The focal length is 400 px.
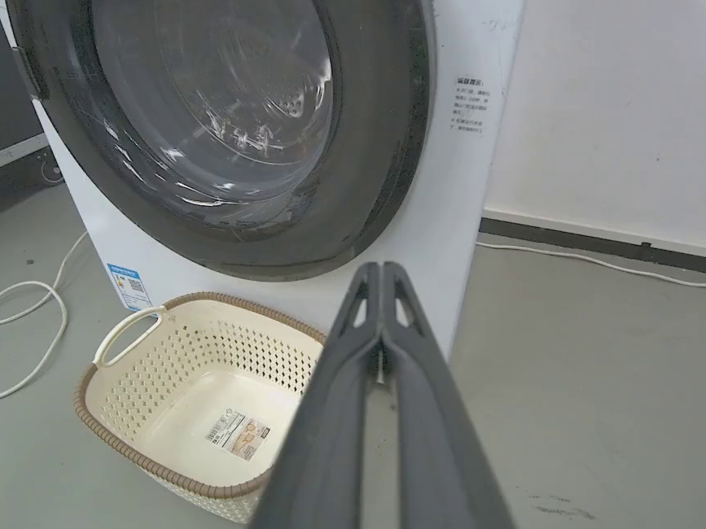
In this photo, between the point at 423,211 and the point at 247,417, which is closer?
the point at 423,211

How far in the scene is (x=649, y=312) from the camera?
2.556ft

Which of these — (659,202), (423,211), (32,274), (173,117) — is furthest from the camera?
(32,274)

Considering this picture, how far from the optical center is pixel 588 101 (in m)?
0.760

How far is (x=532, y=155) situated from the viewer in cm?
86.1

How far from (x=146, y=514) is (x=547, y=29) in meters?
1.019

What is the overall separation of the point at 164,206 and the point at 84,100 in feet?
0.499

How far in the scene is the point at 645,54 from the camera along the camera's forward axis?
68.2 cm

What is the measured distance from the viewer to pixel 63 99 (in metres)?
0.476

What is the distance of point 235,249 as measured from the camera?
1.660ft

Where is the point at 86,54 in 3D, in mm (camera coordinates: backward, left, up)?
(-455, 308, 242)

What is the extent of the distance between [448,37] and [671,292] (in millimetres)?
835

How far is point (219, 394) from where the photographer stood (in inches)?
25.96

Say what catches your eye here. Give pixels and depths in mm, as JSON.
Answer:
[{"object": "white wall", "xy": [667, 83], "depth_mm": 693}]

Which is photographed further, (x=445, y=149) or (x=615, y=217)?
(x=615, y=217)

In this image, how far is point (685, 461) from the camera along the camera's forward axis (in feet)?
1.804

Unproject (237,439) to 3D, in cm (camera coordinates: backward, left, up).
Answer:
(-59.8, 17.0, -25.7)

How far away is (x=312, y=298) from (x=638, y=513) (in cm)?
52.2
